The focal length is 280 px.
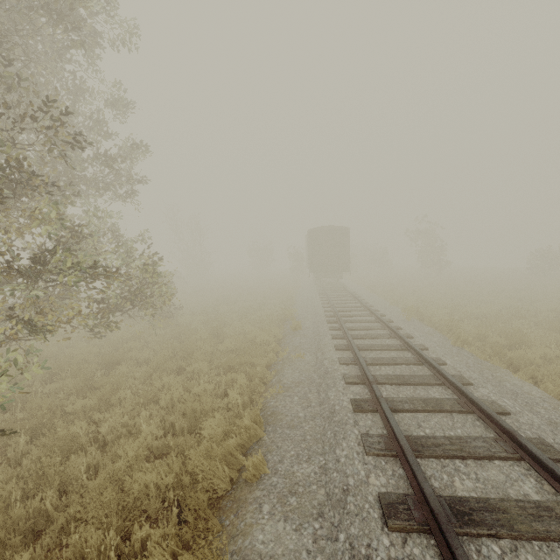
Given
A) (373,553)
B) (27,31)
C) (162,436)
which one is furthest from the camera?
(27,31)

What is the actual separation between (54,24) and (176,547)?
914 centimetres

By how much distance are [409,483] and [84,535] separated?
376 cm

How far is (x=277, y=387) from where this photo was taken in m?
6.27

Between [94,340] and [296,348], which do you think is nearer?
[296,348]

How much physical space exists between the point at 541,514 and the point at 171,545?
12.6 feet

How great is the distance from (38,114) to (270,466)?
10.5 meters

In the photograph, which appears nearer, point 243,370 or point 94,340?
point 243,370

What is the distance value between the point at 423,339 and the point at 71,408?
30.7ft

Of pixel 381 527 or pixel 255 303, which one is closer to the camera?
pixel 381 527

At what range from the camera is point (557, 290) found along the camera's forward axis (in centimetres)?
1727

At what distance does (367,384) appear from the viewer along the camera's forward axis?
18.6 feet

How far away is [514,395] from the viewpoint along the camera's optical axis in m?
5.44

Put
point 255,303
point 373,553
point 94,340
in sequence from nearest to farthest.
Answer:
point 373,553
point 94,340
point 255,303

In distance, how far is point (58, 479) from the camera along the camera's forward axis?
3922 millimetres

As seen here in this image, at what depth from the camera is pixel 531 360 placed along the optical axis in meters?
7.27

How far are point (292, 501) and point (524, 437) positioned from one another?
3.14 meters

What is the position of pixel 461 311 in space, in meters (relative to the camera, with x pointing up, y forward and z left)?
(-1.50, 13.56, -8.79)

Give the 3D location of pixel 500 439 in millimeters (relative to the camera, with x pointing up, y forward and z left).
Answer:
(-2230, 3910, -3073)

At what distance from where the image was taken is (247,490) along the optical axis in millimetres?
3625

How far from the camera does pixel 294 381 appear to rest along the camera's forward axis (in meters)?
6.45

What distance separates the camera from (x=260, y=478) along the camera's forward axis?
3.73m
